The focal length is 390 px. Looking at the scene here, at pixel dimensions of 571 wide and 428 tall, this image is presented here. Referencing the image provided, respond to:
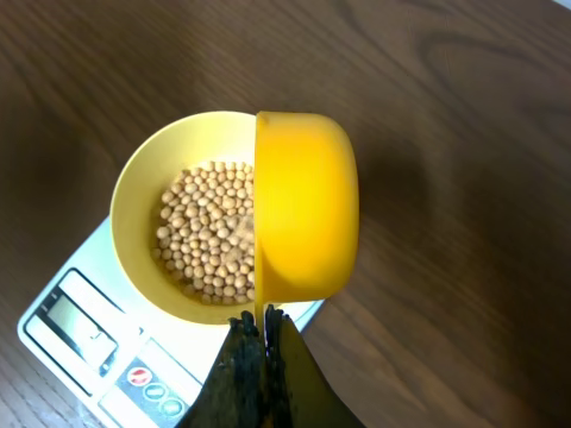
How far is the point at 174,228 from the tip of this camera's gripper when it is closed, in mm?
153

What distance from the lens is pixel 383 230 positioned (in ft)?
0.98

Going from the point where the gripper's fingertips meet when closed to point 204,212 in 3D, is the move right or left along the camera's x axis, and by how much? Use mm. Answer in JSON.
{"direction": "left", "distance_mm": 43}

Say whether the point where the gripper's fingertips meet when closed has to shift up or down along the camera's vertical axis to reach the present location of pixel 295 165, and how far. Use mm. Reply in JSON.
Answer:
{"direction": "up", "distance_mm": 48}

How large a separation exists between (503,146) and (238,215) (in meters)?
0.23

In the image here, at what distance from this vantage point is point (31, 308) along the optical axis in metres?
0.25

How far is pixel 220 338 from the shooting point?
247mm

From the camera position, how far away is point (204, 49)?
327 mm

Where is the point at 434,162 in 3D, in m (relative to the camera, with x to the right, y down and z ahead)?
(0.117, -0.041, 0.315)

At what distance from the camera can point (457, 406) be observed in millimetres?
272

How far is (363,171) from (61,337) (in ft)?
0.82

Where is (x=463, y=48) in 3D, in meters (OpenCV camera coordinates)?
(0.151, -0.142, 0.343)

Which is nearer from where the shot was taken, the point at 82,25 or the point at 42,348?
the point at 42,348

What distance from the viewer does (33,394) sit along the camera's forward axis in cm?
25.2

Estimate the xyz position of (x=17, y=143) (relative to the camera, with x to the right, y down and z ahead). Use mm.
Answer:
(-219, -58, 294)

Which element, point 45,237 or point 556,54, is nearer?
point 45,237

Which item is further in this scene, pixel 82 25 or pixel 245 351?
pixel 82 25

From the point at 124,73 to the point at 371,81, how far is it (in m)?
0.21

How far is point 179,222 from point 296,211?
147 mm

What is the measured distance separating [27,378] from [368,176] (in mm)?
289

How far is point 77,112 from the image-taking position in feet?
1.00

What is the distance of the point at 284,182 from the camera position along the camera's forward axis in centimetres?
10.6

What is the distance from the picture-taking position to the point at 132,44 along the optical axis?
32.3 centimetres

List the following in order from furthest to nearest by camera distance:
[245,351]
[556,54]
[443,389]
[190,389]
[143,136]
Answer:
1. [556,54]
2. [143,136]
3. [443,389]
4. [190,389]
5. [245,351]

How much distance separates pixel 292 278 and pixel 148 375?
0.19 m

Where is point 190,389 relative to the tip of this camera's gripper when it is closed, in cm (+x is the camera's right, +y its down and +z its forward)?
(-5.2, 7.8, 14.7)

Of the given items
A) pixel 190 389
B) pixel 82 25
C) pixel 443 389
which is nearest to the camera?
pixel 190 389
